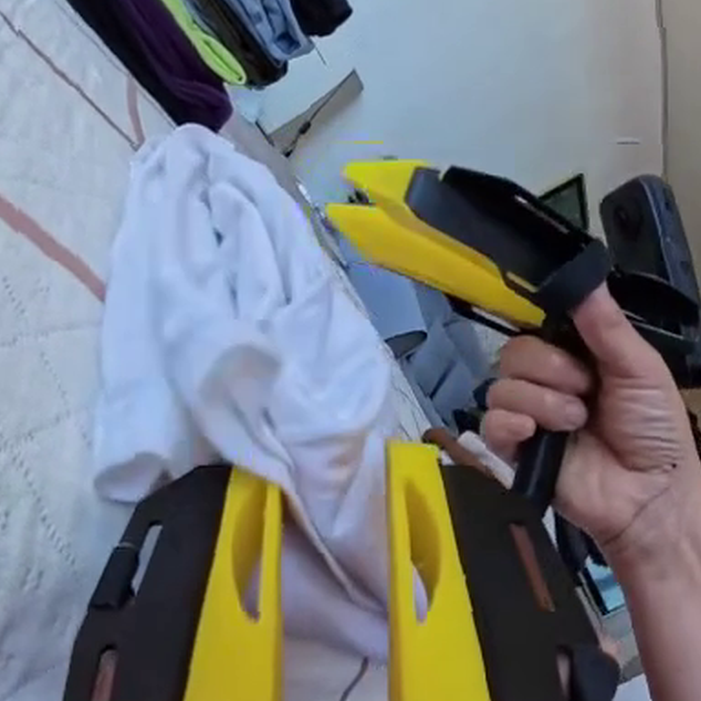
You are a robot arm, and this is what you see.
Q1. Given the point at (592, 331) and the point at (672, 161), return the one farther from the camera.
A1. the point at (672, 161)

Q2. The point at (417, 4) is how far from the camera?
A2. around 7.1 feet

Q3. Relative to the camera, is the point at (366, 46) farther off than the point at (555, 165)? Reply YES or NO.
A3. NO

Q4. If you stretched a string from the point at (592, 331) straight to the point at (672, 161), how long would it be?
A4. around 13.1 feet

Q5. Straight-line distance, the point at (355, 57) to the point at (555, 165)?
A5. around 4.9 feet

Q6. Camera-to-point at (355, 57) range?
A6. around 7.5 feet

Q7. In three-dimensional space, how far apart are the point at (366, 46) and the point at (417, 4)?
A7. around 1.1 feet

